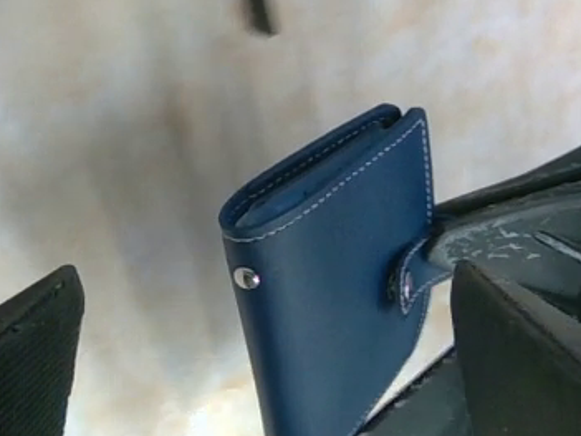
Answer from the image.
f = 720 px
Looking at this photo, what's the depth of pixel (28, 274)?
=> 209 mm
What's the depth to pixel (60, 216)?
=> 215 mm
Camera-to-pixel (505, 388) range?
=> 116 mm
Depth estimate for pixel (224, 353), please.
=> 281 mm
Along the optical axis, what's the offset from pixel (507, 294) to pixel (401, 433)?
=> 276 mm
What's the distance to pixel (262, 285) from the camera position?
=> 183 mm
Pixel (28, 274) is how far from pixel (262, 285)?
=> 75 mm
